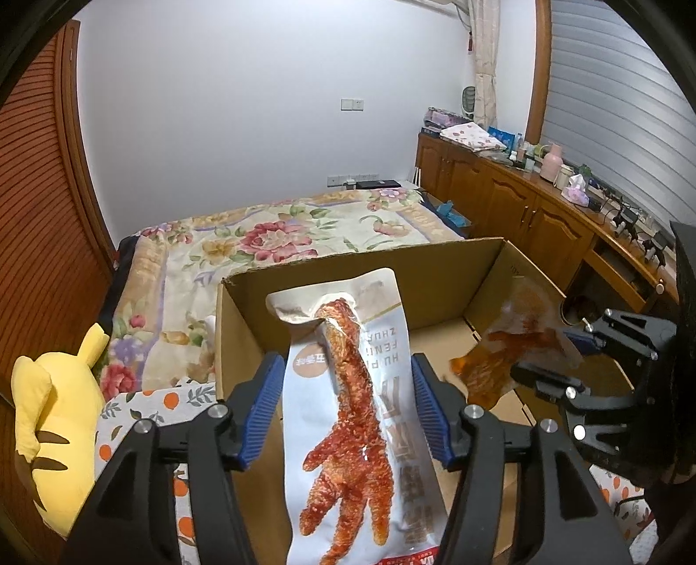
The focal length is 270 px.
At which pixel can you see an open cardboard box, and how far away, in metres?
(435, 270), 0.269 metres

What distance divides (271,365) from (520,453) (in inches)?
4.17

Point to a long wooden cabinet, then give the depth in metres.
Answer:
(514,204), 1.246 metres

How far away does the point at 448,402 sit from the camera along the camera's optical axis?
0.086 metres

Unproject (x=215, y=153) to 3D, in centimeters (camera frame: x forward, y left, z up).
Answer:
(148.4, 87.1, 86.0)

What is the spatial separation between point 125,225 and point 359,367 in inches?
86.67

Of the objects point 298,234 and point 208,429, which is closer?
point 208,429

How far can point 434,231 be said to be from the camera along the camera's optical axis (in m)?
1.067

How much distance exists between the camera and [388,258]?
0.241 meters

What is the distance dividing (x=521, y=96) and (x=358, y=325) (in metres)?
2.064

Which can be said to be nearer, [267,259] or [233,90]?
[267,259]

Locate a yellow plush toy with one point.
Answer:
(58, 427)

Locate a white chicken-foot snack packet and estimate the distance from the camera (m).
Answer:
[343, 436], 0.115 m

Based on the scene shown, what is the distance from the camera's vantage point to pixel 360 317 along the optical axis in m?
0.145

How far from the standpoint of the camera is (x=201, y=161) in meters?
1.480

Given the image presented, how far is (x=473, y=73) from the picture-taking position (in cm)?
149.5

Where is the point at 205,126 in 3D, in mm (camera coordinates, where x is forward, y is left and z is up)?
(1335, 907, 1007)

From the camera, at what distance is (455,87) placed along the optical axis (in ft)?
5.444

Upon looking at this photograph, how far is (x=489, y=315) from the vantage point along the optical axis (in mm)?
299

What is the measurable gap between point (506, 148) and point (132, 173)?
2.514m

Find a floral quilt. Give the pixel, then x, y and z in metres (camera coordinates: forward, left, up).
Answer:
(269,234), at (0.996, 0.302, 0.184)

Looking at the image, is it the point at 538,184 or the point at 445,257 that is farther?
the point at 538,184
